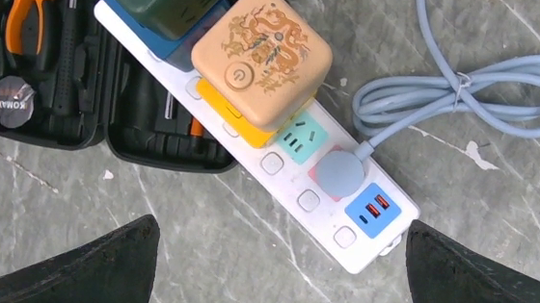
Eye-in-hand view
**Question:** Rotating the picture 90 degrees counterclockwise, which would sit farther right, the white power strip or the beige cube socket?
1. the beige cube socket 2. the white power strip
**Answer:** 2. the white power strip

**Question:** If you cropped rows off the top of the photo one at a time, which of the white power strip or the beige cube socket would disappear first?
1. the white power strip 2. the beige cube socket
**Answer:** 2. the beige cube socket

**Question:** Would shifting the gripper to the right, as the camera sees it, shrink its sideways misalignment with the white power strip?
1. no 2. yes
**Answer:** 2. yes

**Question:** To measure how far the white power strip is from the gripper, holding the tape's zero end at the white power strip, which way would the tape run as seen from the camera, right or left?
1. left 2. right
**Answer:** 1. left

